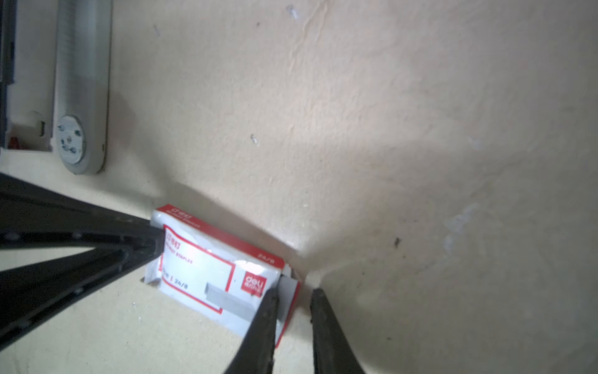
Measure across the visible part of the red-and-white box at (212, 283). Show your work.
Actual size ≈ 3.9 cm
Edges: (199, 311), (235, 236)
Size in the image = sqrt((235 - 199)^2 + (311 - 236)^2) = 83 px
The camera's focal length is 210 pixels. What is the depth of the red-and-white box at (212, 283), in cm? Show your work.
Distance from the camera = focal length * actual size / size in the image = 210 * 3.9 / 83 = 9.9 cm
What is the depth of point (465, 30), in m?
0.07
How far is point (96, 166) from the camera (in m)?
0.14
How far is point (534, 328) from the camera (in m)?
0.07
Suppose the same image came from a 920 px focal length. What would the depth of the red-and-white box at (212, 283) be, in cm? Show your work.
Distance from the camera = focal length * actual size / size in the image = 920 * 3.9 / 83 = 43.2 cm
